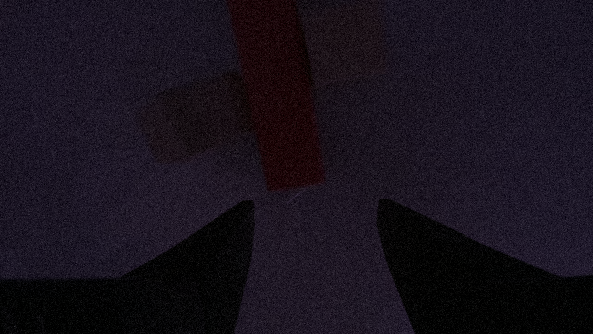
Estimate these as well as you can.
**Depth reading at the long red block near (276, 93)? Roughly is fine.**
140 millimeters.

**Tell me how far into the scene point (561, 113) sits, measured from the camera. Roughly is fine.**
158 millimeters.

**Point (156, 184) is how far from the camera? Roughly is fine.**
176 millimeters.

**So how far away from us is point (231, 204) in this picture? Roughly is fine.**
178 millimeters.

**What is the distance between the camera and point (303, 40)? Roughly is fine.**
130 millimeters.

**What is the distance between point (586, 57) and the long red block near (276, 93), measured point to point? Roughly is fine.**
157 millimeters.

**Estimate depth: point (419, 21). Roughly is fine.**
149 millimeters.

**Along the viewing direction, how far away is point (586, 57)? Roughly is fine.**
150 millimeters.

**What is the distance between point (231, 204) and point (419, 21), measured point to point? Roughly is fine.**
141 millimeters.

